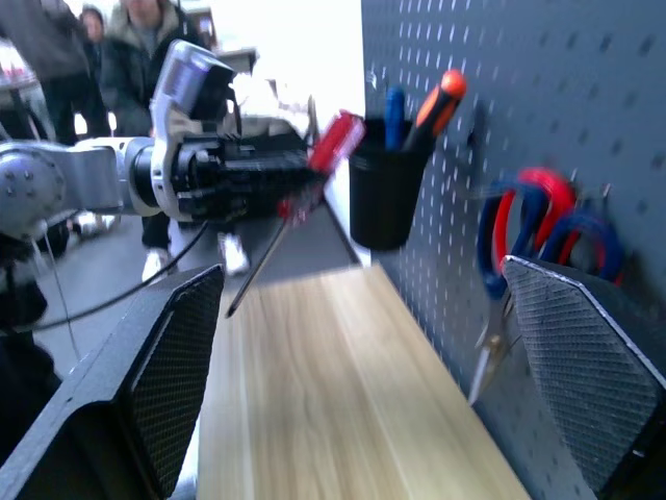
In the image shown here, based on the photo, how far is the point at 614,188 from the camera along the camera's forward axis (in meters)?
0.219

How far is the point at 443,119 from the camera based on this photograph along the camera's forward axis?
338mm

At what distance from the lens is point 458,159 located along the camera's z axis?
0.379 metres

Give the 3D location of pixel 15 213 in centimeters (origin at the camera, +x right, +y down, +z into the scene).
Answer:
(-23.4, -2.8, 30.4)

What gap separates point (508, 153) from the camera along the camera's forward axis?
0.305 meters

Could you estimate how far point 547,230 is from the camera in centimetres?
23.1

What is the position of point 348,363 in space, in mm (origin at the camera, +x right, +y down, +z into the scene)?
(25, 135, 489)

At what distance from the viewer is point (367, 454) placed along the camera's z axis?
15.08 inches

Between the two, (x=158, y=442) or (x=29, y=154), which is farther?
(x=29, y=154)

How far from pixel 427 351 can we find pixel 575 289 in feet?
1.443

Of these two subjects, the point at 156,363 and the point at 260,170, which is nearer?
the point at 156,363

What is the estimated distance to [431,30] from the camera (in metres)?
0.381

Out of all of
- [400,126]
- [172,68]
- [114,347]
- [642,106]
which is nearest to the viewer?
[114,347]

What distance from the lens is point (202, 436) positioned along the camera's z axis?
41.9 cm

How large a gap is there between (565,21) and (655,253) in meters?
0.137

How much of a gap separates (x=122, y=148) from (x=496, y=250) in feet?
0.973

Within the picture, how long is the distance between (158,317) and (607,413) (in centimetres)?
7.8

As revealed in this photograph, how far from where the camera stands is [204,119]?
313mm

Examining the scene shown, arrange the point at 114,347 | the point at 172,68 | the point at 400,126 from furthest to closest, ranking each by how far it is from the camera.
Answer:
the point at 400,126 > the point at 172,68 > the point at 114,347

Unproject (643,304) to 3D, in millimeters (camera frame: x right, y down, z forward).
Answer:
(167, 29, 214)

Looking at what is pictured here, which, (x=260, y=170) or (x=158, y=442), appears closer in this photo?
(x=158, y=442)

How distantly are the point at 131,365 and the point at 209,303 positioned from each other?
3.1cm
